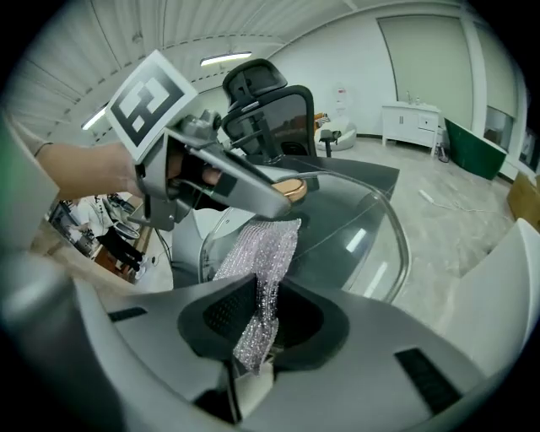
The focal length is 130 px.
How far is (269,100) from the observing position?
0.448m

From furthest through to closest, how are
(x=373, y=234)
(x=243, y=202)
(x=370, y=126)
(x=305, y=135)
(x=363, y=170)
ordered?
(x=370, y=126), (x=305, y=135), (x=363, y=170), (x=373, y=234), (x=243, y=202)

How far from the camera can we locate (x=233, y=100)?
0.519 m

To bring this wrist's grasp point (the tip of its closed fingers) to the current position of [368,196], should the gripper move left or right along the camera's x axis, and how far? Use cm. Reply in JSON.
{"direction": "right", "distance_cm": 16.4}

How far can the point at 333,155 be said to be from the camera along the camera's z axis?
1989 mm

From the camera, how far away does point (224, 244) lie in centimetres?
21.6

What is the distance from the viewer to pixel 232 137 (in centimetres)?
67.0

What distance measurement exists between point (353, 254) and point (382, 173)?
0.203 metres

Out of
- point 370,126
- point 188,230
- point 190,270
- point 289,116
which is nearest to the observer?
point 190,270

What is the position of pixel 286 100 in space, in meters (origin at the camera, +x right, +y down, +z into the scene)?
(0.076, -0.488, 0.444)

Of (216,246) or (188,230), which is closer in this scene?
(216,246)

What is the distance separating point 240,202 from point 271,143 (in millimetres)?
395

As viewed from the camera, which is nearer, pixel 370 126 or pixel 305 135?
pixel 305 135

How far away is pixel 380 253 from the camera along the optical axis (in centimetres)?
11.1

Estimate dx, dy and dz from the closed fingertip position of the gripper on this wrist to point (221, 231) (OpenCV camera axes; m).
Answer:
(-0.087, -0.017, 0.137)

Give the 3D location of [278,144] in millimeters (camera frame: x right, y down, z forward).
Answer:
(57, -395, 680)

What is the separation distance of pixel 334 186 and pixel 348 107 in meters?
3.170

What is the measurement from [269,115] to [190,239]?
60.7cm

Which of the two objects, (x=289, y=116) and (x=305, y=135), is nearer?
(x=289, y=116)

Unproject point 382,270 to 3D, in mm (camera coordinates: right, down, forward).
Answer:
(116, 58, 98)

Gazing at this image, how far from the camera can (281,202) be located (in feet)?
0.368

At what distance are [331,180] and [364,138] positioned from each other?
122.43 inches

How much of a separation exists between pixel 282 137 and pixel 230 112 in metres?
0.298

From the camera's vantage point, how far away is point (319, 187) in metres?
0.226

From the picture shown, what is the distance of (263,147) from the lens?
0.424 m

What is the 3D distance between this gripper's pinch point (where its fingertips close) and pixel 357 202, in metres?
0.172

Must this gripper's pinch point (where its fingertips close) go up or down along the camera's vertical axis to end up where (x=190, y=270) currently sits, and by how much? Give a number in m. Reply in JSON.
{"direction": "down", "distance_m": 0.052}
